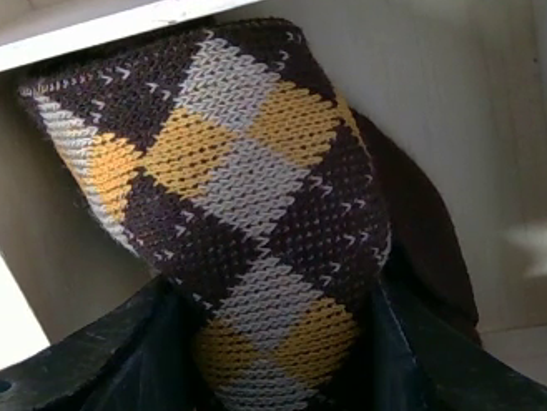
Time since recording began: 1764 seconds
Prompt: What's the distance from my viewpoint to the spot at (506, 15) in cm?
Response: approximately 13.1 centimetres

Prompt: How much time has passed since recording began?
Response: 1764 seconds have passed since recording began.

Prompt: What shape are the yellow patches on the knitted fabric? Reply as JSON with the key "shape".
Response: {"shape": "diamond"}

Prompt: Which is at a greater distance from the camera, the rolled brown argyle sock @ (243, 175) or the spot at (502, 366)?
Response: the rolled brown argyle sock @ (243, 175)

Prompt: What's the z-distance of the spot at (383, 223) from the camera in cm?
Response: approximately 11.8 centimetres

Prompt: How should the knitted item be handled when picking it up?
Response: Grip a fold of the fabric gently so the knit doesn't snag or stretch.

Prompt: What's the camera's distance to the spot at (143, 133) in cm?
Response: approximately 10.8 centimetres

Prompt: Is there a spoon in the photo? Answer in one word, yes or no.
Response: No

